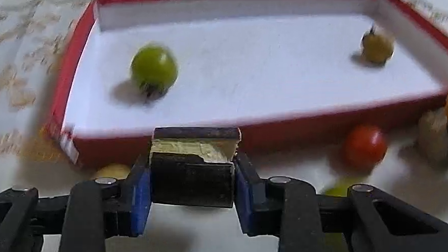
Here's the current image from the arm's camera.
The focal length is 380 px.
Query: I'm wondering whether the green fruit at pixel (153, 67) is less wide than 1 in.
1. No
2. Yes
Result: 1
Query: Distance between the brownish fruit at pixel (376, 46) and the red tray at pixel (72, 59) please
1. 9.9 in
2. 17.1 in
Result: 1
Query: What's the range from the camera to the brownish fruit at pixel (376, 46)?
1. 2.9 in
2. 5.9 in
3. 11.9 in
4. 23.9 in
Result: 3
